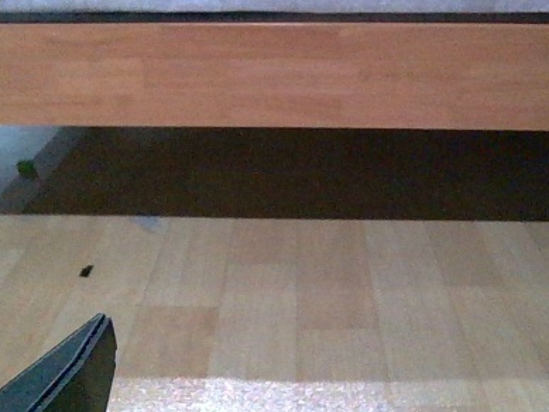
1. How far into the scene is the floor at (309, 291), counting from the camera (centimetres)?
Maybe 94.0 centimetres.
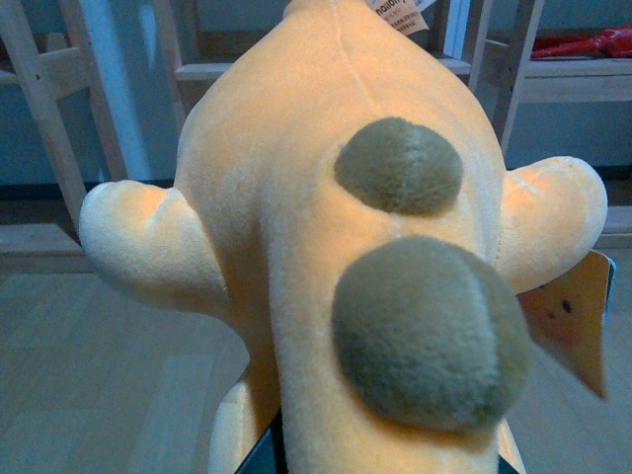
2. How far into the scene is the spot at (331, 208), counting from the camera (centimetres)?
Maybe 6.3 centimetres.
